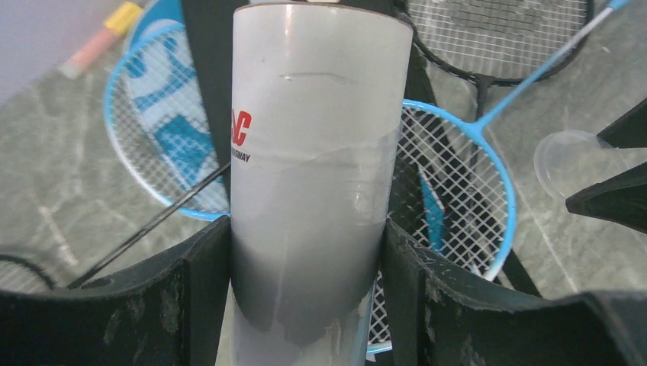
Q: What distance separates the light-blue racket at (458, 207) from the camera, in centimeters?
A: 30.9 cm.
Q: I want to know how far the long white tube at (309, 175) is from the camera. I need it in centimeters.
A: 10.1 cm.
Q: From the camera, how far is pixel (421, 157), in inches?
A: 12.7 in.
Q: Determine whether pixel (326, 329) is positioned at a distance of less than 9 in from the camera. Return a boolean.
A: True
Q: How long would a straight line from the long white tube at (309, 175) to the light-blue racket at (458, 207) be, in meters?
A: 0.248 m.
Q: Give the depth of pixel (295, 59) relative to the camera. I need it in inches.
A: 3.6 in.
